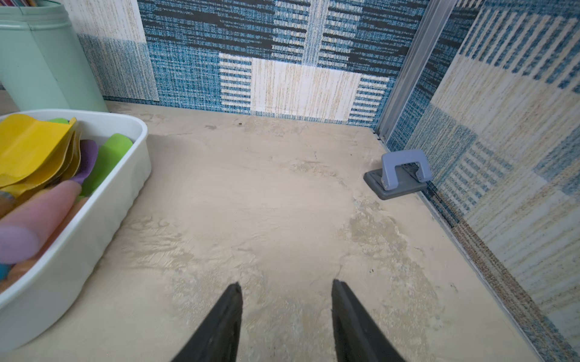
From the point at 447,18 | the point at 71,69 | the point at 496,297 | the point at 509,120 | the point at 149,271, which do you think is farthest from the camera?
the point at 447,18

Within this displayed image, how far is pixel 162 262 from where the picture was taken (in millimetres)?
214

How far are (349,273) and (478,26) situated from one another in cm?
41.0

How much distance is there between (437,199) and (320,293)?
31.1cm

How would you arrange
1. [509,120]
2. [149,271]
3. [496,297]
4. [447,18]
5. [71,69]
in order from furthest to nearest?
1. [447,18]
2. [71,69]
3. [509,120]
4. [496,297]
5. [149,271]

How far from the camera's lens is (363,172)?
0.389m

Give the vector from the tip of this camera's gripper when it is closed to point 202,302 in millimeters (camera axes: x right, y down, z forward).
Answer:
(-79, 58, 97)

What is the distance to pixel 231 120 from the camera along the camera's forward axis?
1.489 feet

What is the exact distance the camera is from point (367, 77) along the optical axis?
1.627ft

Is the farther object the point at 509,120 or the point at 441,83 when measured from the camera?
the point at 441,83

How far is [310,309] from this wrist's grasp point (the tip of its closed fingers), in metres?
0.129

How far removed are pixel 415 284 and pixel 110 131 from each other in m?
0.437

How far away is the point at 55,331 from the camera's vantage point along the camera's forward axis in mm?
164

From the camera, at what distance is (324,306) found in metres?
0.205

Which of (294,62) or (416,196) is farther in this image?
(294,62)

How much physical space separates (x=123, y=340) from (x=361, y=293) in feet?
0.723

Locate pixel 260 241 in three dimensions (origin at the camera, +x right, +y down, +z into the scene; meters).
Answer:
(-0.031, 0.071, 0.248)

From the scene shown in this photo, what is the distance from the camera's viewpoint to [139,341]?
16.5cm

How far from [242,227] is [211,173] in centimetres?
11.5

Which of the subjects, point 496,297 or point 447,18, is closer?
point 496,297

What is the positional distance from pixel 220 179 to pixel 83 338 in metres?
0.205

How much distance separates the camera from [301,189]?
1.084ft

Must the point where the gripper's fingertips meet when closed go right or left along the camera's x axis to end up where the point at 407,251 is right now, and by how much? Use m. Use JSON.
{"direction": "right", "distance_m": 0.160}

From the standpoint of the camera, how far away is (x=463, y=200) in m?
0.335

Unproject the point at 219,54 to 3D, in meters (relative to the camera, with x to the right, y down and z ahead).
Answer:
(-0.145, -0.254, 0.443)

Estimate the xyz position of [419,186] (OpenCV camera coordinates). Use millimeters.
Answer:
(235, 12, 360)

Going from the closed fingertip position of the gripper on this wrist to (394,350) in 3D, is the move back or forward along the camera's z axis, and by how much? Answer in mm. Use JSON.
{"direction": "back", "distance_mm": 35}
